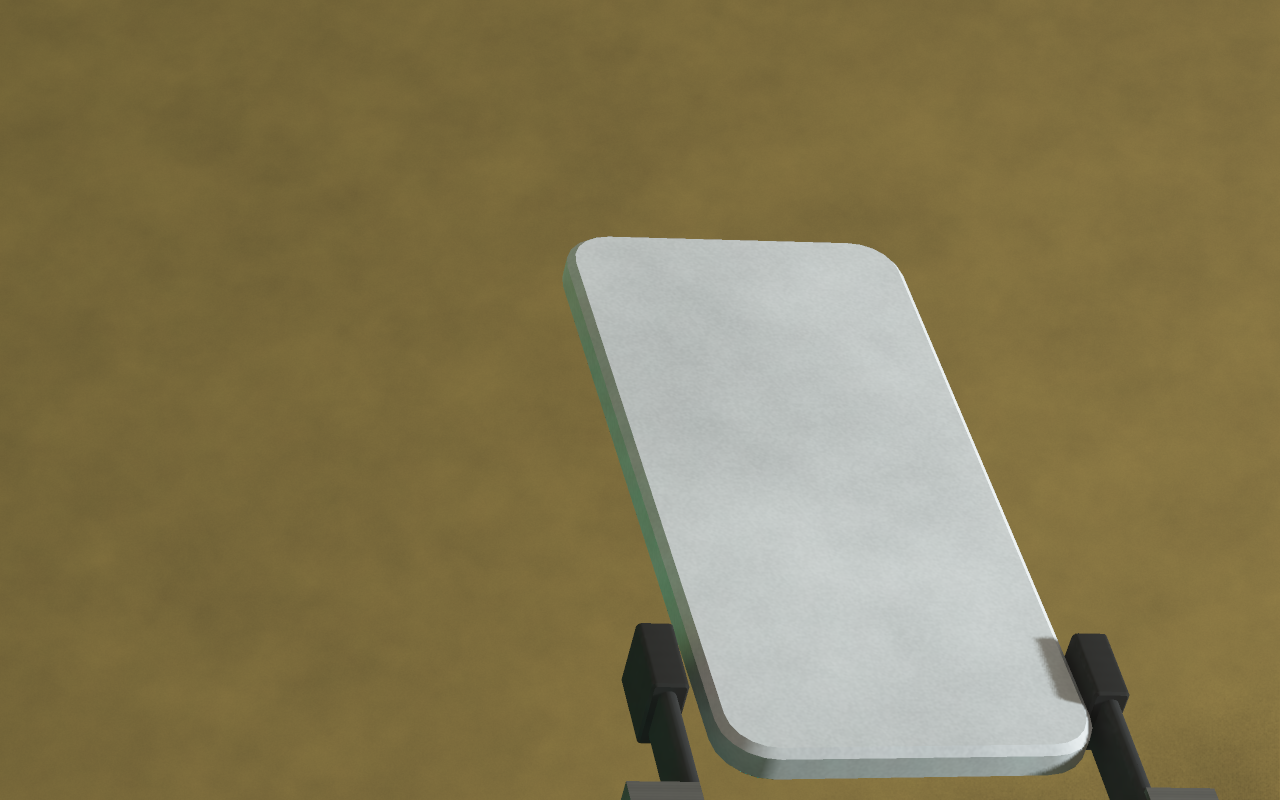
1. How far away from the viewer does the phone at (x=819, y=514) sit?
A) 0.45m
B) 0.75m
B) 0.75m
2. How far are point (x=200, y=238) and the phone at (x=819, y=514) from each other?
A) 4.54m
B) 1.47m
C) 2.14m
D) 3.12m
B) 1.47m
3. Compute the depth of point (x=200, y=238) in camera coordinates.
A) 2.20m
B) 3.11m
A) 2.20m
4. Quick one: depth of point (x=712, y=559)?
A) 0.74m
B) 1.29m
A) 0.74m
